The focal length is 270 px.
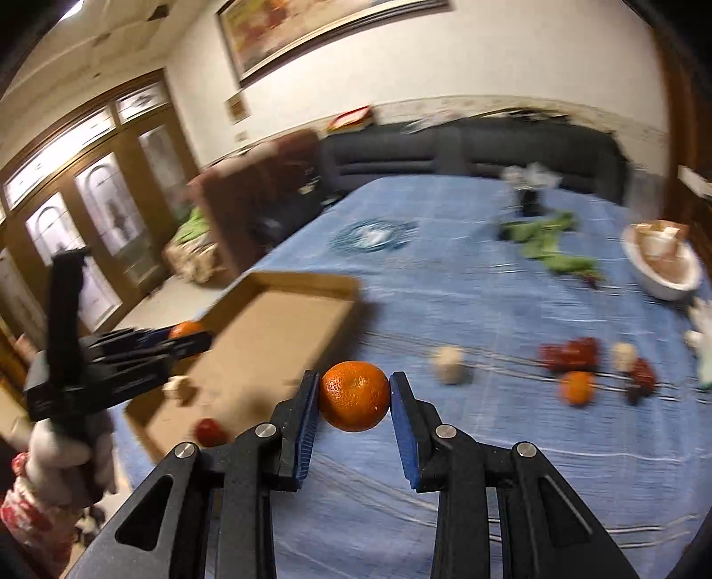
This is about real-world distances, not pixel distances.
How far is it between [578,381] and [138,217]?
11.818ft

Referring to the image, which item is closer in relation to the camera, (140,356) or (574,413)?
(140,356)

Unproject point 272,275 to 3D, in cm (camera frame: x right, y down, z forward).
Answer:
(-12.2, -4.9, 40.9)

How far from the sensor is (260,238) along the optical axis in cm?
154.9

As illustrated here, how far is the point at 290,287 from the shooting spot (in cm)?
40.3

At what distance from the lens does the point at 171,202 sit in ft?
8.676

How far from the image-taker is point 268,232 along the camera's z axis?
1458 millimetres

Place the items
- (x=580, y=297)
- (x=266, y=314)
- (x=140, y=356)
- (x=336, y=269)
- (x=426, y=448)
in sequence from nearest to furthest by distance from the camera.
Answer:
(x=426, y=448) → (x=140, y=356) → (x=580, y=297) → (x=266, y=314) → (x=336, y=269)

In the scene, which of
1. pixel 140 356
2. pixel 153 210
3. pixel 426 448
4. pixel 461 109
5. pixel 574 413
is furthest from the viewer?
pixel 153 210

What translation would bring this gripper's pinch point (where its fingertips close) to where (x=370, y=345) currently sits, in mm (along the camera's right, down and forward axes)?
(19, 6, 170)

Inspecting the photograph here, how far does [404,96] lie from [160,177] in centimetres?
286.9

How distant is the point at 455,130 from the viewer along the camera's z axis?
106.2cm

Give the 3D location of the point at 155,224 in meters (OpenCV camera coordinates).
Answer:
(-2.342, -0.987, 2.540)

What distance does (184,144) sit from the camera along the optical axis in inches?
99.16

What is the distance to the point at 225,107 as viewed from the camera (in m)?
1.974

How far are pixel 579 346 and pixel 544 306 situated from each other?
82mm

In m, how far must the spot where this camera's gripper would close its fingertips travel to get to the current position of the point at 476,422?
0.143

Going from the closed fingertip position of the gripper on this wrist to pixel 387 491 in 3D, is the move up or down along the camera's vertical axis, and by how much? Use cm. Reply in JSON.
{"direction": "down", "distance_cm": 10.8}

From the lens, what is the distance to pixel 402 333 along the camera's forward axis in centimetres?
30.2

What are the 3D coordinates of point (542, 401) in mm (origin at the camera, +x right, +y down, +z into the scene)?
(172, 86, 193)

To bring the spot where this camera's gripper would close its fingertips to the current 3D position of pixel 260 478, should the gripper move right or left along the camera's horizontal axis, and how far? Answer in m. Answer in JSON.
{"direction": "left", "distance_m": 0.026}

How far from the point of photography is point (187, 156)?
8.557ft

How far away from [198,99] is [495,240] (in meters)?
3.393

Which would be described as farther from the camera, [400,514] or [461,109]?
[461,109]

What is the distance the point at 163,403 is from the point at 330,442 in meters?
0.241

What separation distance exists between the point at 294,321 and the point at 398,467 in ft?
0.745

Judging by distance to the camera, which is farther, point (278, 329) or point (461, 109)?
point (461, 109)
